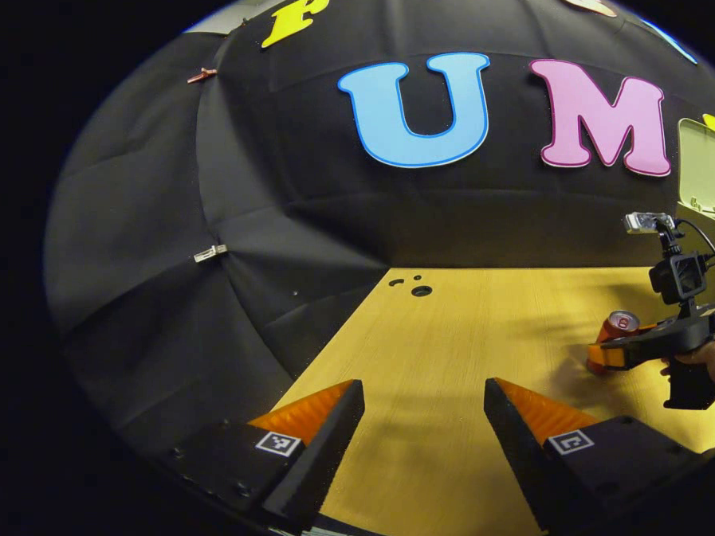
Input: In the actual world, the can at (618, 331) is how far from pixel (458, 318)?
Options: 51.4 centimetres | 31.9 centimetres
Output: 31.9 centimetres
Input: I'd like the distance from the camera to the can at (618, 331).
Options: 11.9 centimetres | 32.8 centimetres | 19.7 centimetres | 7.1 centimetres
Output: 19.7 centimetres
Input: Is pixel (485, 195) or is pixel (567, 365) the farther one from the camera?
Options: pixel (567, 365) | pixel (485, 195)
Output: pixel (485, 195)
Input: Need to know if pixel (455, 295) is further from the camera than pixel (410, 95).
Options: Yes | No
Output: Yes
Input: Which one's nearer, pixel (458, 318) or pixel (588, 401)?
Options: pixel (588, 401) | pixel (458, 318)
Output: pixel (588, 401)
